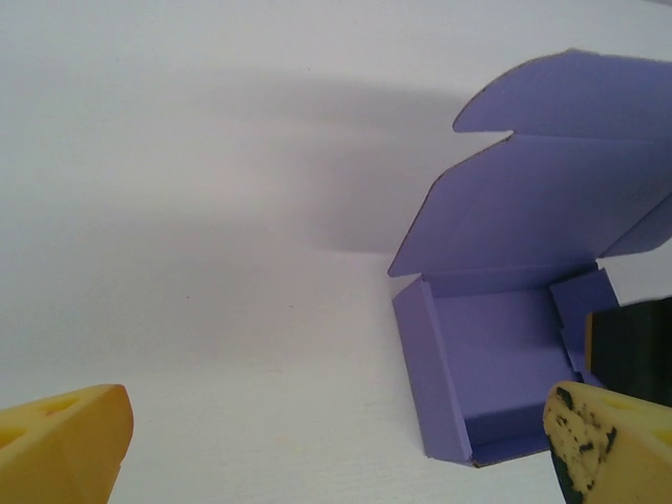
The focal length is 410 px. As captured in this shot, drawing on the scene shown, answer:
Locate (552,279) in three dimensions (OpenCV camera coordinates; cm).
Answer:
(16.1, 2.0, 29.9)

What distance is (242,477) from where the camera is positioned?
215 mm

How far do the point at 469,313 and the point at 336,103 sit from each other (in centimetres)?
19.4

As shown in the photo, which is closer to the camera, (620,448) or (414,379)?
(620,448)

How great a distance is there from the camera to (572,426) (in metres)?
0.083

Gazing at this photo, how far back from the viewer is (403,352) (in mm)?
265

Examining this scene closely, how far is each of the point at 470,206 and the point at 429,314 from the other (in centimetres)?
7.0

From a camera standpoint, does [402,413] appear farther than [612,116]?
Yes

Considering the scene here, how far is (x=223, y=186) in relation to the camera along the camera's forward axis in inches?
10.96

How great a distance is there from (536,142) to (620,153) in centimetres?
4.9

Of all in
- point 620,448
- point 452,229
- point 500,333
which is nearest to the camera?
point 620,448

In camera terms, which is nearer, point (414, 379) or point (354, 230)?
point (414, 379)

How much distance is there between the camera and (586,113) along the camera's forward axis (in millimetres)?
160

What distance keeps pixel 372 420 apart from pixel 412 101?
262 mm

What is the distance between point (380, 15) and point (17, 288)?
371 millimetres

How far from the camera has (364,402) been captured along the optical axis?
0.247 m

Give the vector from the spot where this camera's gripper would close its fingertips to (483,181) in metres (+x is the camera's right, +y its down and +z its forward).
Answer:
(0.065, -0.066, 0.089)

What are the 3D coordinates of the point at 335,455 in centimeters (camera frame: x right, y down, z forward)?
(0.2, 11.5, 23.1)

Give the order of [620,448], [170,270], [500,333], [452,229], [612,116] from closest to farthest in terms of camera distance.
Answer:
1. [620,448]
2. [612,116]
3. [452,229]
4. [170,270]
5. [500,333]

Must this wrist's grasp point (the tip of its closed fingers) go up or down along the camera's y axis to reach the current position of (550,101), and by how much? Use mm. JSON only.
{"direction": "up", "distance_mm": 90}

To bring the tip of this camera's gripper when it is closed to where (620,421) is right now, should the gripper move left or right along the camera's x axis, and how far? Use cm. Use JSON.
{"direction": "right", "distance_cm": 4.8}

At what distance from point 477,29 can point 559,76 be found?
0.337 metres

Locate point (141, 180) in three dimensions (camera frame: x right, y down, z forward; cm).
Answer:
(-12.4, -4.7, 26.5)

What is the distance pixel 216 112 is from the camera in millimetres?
300

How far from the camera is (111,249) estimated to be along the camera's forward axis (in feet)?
0.799

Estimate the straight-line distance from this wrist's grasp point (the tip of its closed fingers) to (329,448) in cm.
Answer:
15.9

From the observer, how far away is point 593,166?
189 millimetres
